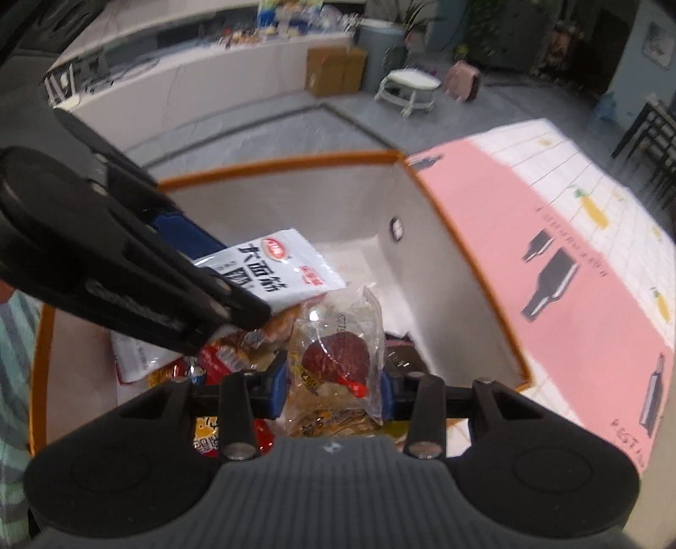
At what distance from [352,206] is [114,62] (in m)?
1.548

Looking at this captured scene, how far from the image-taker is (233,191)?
0.779 ft

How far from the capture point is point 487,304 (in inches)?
7.23

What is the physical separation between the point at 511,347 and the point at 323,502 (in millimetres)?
162

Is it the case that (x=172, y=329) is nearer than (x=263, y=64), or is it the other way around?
(x=172, y=329)

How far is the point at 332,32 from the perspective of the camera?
4.198 feet

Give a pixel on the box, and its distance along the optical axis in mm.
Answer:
[456, 270], 212 mm

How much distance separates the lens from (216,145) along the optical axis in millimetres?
1094

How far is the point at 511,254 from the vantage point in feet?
1.187

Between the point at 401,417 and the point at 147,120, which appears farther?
the point at 147,120

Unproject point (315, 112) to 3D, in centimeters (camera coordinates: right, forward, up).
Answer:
(-8.6, 128.6, 78.7)

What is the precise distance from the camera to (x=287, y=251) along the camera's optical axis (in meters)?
0.192

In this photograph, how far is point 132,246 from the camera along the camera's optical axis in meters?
0.079

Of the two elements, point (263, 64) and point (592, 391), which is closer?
point (592, 391)

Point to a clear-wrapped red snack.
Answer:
[338, 355]

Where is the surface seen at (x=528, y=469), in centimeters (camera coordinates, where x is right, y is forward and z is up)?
(3.7, 4.5, -3.5)

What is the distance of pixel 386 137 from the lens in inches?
47.88

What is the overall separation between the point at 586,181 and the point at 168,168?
129.9cm

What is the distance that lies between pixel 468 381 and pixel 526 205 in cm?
35.8
